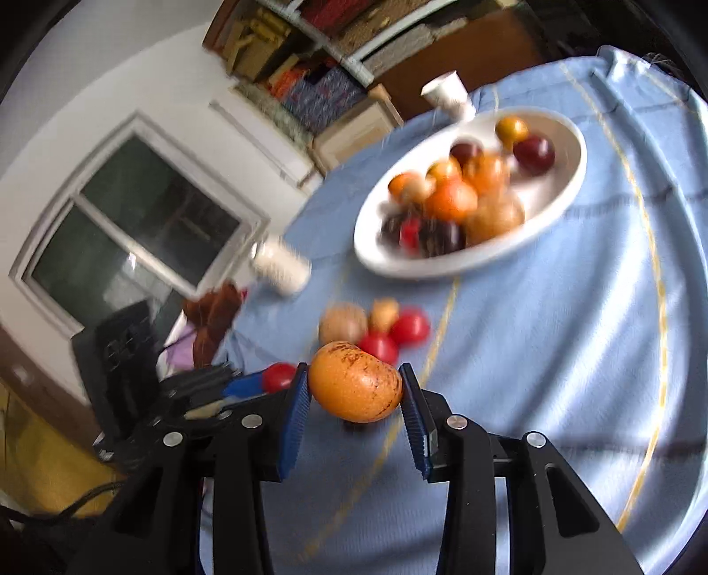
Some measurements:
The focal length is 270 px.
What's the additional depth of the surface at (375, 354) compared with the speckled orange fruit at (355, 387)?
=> 0.087 meters
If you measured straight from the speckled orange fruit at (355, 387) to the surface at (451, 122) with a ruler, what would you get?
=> 0.504 meters
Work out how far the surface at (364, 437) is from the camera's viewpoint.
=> 0.177 meters
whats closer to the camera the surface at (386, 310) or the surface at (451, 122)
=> the surface at (386, 310)
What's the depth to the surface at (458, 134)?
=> 0.289 meters
